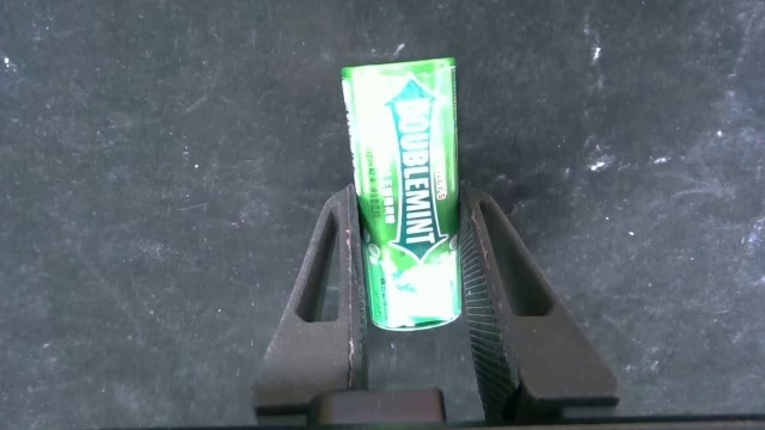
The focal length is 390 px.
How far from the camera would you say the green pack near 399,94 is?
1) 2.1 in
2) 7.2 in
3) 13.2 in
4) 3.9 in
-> 4
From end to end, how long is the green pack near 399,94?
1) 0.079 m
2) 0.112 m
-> 1
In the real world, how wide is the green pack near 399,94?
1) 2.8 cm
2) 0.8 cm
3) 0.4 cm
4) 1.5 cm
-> 1
